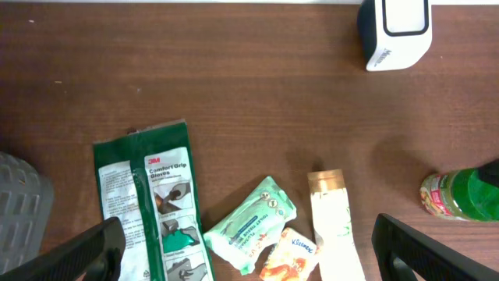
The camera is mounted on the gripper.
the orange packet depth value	324 mm
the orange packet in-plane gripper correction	Right 54 mm; down 209 mm
